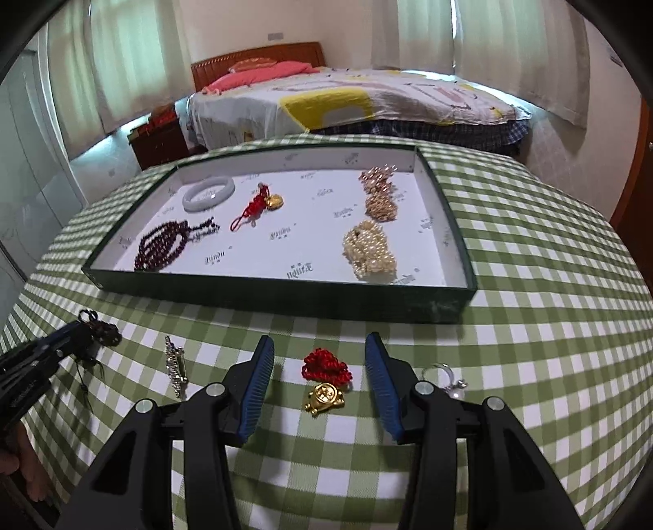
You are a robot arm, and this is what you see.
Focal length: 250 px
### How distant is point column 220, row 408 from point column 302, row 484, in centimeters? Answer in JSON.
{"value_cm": 6}

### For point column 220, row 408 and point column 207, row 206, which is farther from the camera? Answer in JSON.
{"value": "point column 207, row 206"}

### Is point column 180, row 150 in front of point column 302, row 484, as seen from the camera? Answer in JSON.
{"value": false}

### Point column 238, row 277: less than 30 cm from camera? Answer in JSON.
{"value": true}

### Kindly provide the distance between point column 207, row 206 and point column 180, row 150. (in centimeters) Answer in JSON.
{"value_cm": 202}

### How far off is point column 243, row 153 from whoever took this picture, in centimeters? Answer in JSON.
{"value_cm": 28}

